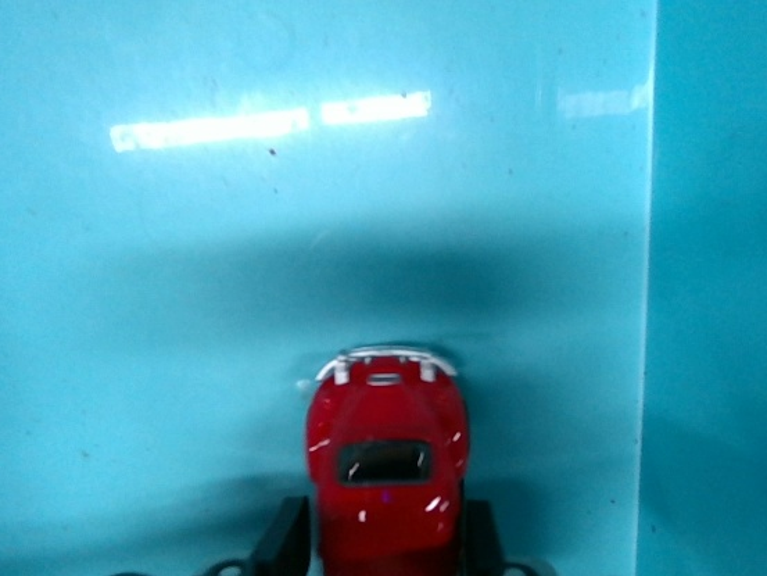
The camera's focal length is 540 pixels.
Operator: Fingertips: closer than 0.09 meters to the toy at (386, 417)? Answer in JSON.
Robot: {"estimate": true}
